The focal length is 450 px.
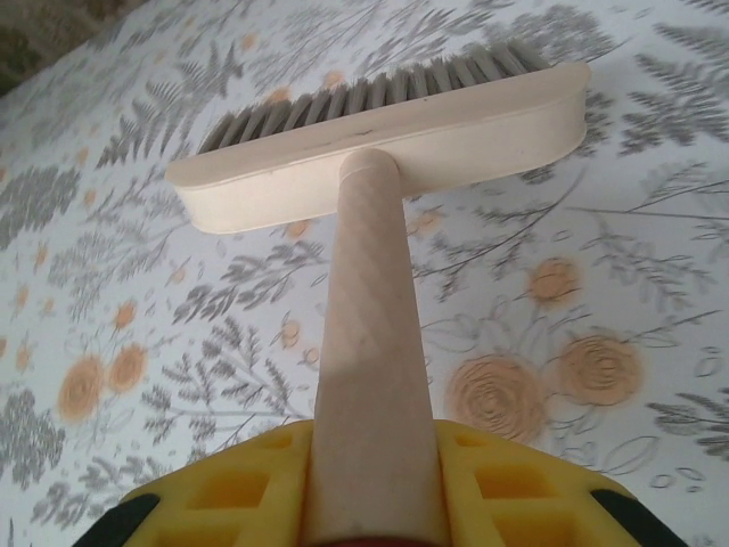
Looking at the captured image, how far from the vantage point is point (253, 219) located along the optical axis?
162mm

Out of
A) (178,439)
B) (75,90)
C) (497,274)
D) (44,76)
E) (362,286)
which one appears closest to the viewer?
(362,286)

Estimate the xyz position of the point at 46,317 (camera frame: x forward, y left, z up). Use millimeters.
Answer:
(329, 241, -33)

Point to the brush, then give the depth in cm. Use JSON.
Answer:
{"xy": [376, 171], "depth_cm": 13.5}

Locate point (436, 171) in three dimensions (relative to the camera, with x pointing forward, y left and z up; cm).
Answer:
(15.0, -2.3, 3.4)

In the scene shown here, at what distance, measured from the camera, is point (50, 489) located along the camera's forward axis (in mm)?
265

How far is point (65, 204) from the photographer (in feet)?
1.236

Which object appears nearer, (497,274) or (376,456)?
(376,456)

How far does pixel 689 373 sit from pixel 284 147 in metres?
0.162

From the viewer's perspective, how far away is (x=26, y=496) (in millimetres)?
271

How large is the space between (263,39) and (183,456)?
29.6 cm

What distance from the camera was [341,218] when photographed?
12.5 centimetres

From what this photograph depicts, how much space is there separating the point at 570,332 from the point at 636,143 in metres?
0.088

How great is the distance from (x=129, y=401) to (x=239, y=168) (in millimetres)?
185

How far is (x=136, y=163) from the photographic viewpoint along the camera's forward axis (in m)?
0.352

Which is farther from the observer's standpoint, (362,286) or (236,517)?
(362,286)

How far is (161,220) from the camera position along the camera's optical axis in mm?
311

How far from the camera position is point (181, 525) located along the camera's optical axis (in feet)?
0.202
